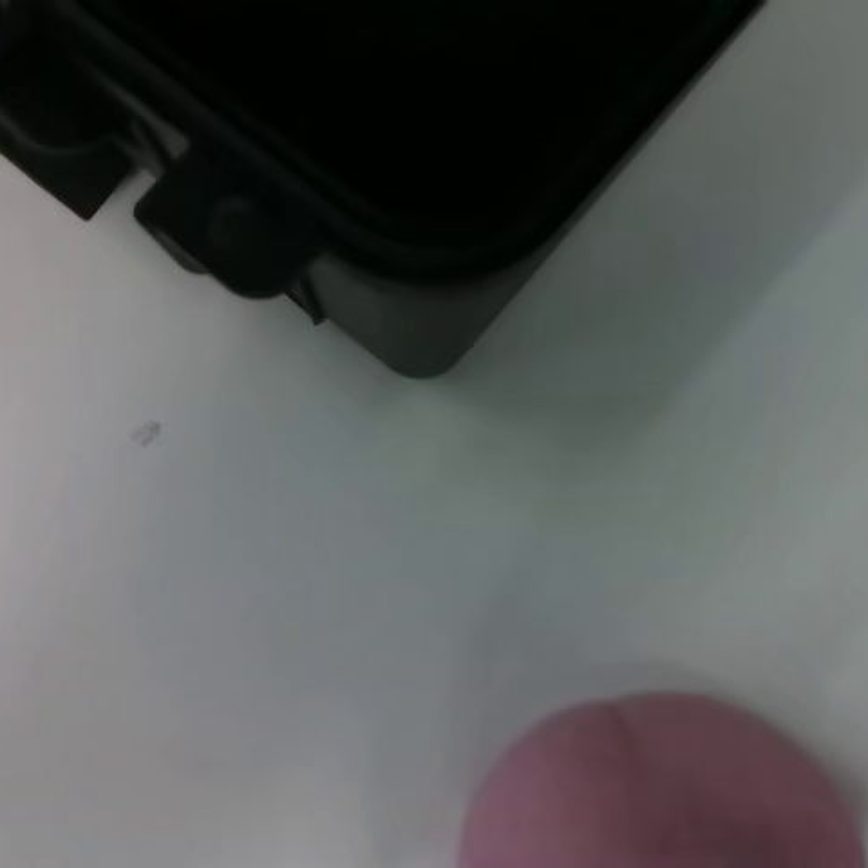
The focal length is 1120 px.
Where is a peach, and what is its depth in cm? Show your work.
Location: (660, 796)
Opposite edges: (483, 781), (834, 781)
Size in the image = 834 - 483 = 351 px
Physical size ≈ 6.7 cm
Distance from the camera = focal length · physical size / size in the image = 1120 · 6.7 / 351 = 21.4 cm
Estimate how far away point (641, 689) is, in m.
0.215
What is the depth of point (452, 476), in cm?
21.7
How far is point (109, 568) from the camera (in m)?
0.216
